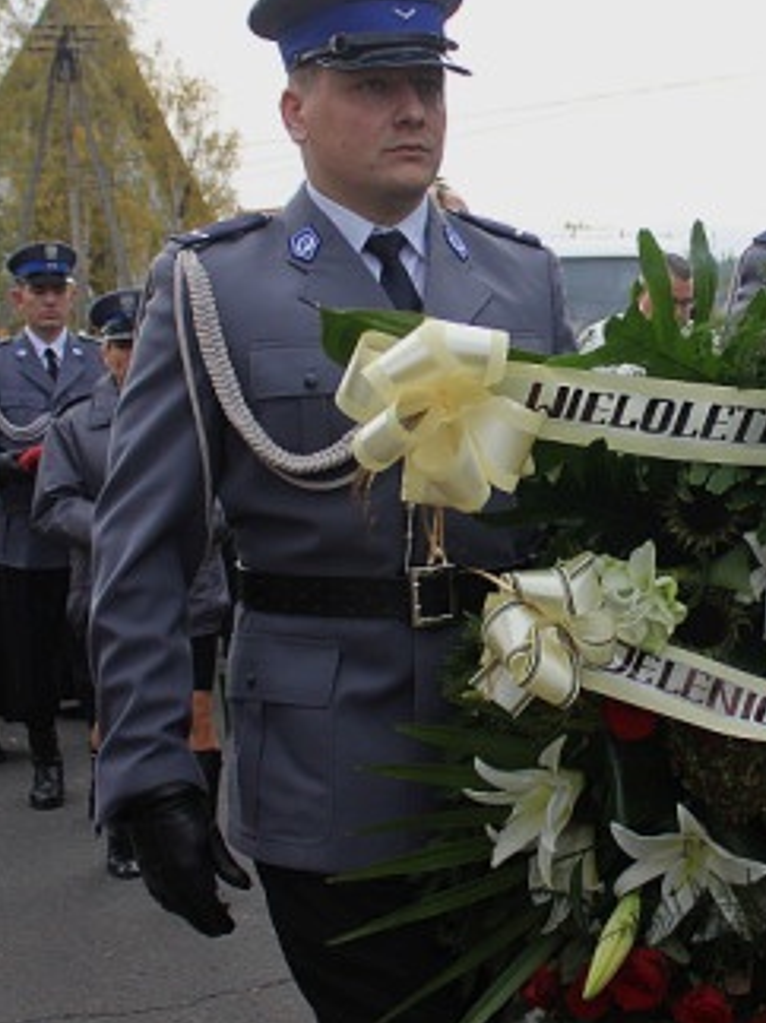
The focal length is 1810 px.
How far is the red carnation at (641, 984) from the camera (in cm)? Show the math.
Opposite edges: (604, 990), (669, 990)
True span ≈ 7.6 cm
Span in the image = 669 - 604 = 65 px
Depth = focal length × true span / span in the image = 1810 × 7.6 / 65 = 211.6 cm
